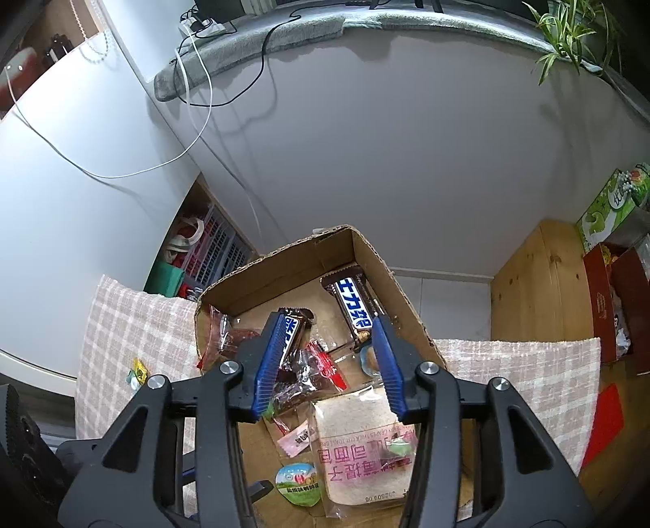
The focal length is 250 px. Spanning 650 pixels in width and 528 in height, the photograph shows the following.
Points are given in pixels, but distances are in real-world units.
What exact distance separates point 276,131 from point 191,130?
0.227 metres

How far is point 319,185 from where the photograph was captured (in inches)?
23.98

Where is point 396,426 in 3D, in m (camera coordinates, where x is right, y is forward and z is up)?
(0.053, 0.153, -0.129)

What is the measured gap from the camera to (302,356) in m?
0.208

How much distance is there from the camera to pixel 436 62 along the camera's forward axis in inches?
10.90

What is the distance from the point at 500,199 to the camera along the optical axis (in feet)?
1.615

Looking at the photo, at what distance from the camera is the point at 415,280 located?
0.932 meters

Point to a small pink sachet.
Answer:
[298, 438]

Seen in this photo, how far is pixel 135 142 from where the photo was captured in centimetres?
39.4

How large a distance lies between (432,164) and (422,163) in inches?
0.84

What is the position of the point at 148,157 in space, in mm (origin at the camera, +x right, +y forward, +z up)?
(-415, 441, 231)

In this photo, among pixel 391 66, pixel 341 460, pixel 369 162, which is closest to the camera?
pixel 341 460

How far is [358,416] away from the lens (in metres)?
0.163

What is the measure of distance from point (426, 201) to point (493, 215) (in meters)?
0.196

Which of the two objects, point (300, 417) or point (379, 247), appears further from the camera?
point (379, 247)

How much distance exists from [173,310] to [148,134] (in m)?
0.439

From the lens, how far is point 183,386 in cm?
6.6

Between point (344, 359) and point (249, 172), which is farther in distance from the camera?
point (249, 172)
